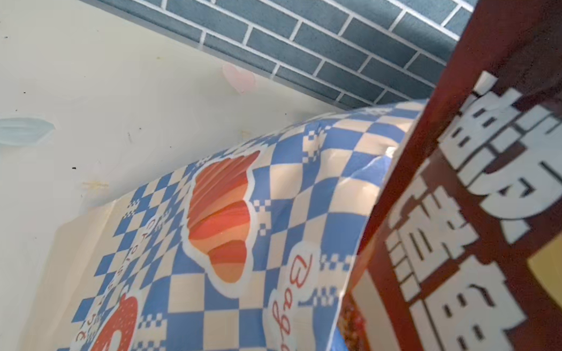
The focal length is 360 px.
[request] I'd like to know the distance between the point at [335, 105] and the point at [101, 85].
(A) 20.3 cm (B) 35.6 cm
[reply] B
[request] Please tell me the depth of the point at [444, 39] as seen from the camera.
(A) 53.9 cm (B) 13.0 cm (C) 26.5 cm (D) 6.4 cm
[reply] A
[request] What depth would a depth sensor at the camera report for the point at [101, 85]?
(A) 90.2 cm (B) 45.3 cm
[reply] B
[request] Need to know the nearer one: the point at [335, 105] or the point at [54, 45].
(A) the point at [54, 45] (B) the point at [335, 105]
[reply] A
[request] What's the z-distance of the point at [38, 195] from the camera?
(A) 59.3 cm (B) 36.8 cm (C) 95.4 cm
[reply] B
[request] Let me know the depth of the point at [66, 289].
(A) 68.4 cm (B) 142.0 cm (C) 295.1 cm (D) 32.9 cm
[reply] D
